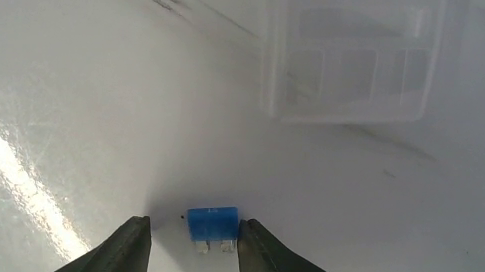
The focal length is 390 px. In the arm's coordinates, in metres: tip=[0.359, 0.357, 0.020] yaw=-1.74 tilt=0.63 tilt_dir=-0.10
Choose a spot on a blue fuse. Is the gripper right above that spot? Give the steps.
Blue fuse: at (212, 225)
Where the gripper would land: (186, 223)
Error right in the image: about 0.010 m
Error up in the image: about 0.000 m
Image right, in the arm's axes = (cos(yaw), sin(yaw)) = (cos(-1.74), sin(-1.74)) = (-0.168, -0.986)
Image up, in the arm's axes = (-sin(yaw), cos(yaw)) = (0.986, -0.168)
Move = error right * image right + error up * image up = 0.010 * (-0.168, -0.986) + 0.000 * (0.986, -0.168) = (-0.002, -0.010) m
Target = tip + move = (0.359, 0.357) + (-0.002, -0.010) = (0.357, 0.347) m
Length of the move = sqrt((-0.002)^2 + (-0.010)^2) = 0.010 m
Lined up (within 0.02 m)? 0.010 < 0.02, so yes
